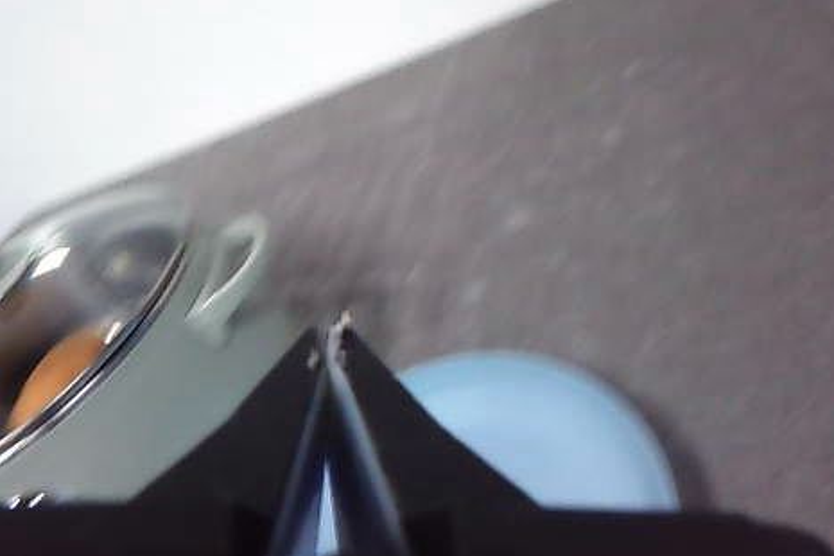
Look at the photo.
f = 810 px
gripper approach offset of the plate located at (x=528, y=427)	19.3 cm
left-right and up-down from the gripper's centerline to the plate located at (x=528, y=427)	9.2 cm to the right, 16.3 cm down
